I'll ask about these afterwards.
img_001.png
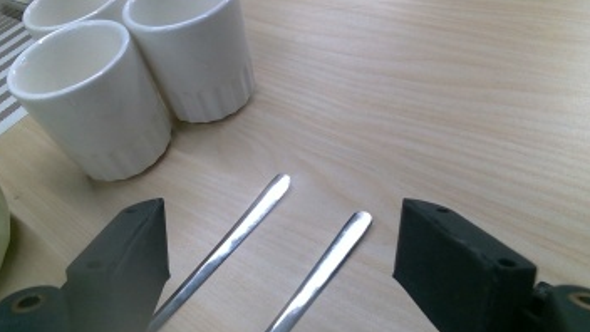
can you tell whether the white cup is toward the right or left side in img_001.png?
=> Left.
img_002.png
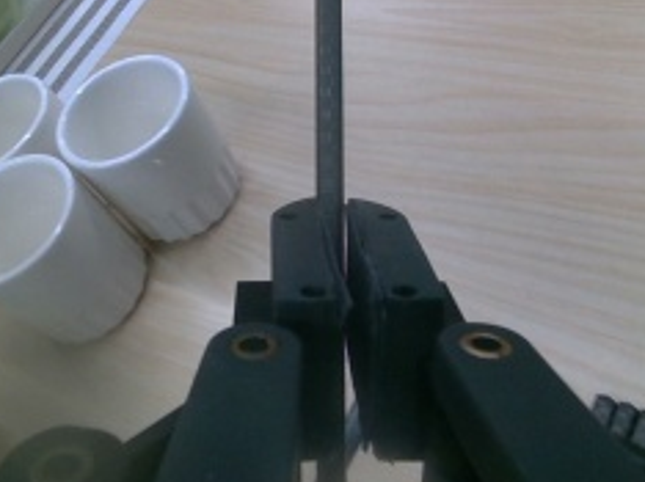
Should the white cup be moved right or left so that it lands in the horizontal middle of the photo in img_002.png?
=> Right.
